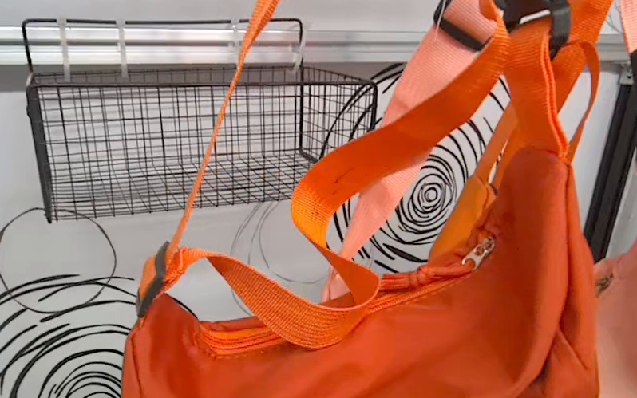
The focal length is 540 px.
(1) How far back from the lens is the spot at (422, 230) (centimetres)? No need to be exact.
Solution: 76 cm
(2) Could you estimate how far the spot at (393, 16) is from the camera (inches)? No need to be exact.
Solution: 26 in
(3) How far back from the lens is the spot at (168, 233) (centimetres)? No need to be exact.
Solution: 61 cm
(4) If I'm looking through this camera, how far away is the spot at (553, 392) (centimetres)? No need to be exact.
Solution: 24 cm
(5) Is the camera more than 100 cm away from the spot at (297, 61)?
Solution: no
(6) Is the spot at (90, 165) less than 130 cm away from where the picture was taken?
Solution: yes
